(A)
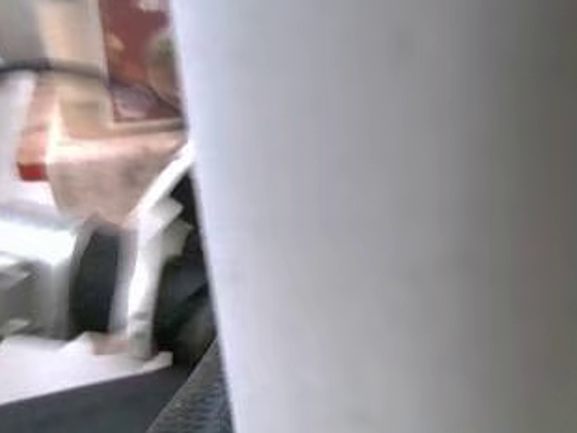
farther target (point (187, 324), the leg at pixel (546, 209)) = point (187, 324)
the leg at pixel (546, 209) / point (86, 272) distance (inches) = 12.7
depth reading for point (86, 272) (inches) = 13.7
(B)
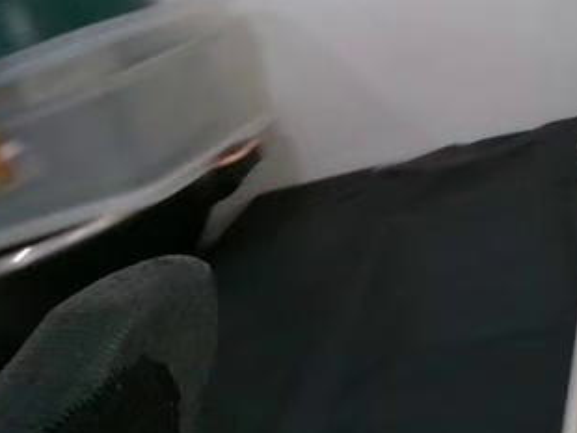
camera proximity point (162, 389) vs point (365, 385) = point (162, 389)
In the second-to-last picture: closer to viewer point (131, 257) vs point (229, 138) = point (229, 138)
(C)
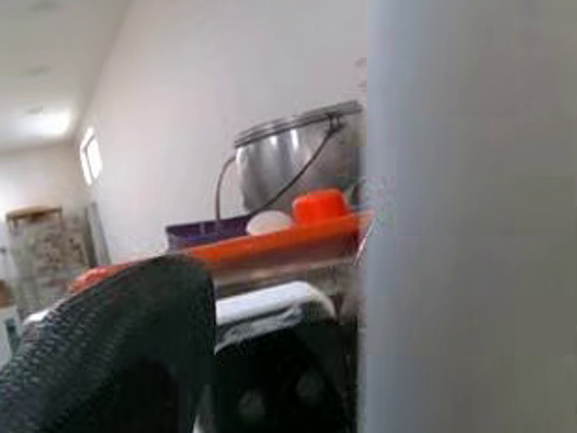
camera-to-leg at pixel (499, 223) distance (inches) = 3.1
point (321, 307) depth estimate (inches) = 8.7
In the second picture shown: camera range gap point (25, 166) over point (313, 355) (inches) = 5.1
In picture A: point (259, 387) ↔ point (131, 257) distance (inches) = 11.5
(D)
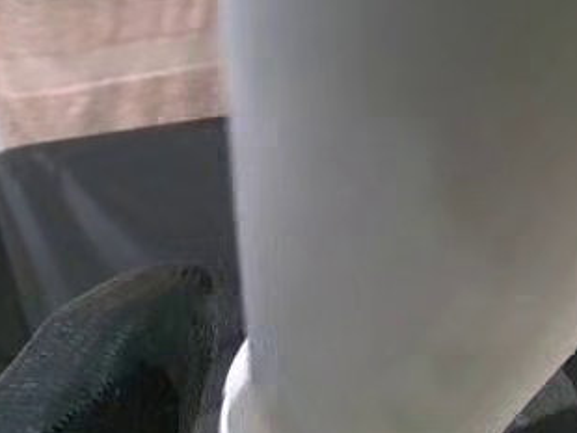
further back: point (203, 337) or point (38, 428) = point (203, 337)
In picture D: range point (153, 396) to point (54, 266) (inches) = 13.3
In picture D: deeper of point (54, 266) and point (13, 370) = point (54, 266)
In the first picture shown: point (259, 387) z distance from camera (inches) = 2.4
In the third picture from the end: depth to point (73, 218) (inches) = 22.0
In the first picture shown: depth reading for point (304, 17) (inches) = 1.8
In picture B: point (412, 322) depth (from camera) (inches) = 17.2
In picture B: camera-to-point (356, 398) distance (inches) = 15.2
